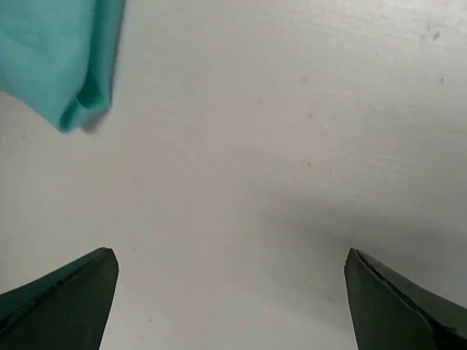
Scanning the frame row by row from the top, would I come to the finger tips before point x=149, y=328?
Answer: yes
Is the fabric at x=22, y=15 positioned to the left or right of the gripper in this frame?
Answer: left
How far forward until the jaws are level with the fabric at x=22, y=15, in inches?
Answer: approx. 8.7 inches
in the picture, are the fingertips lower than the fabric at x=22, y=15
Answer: yes
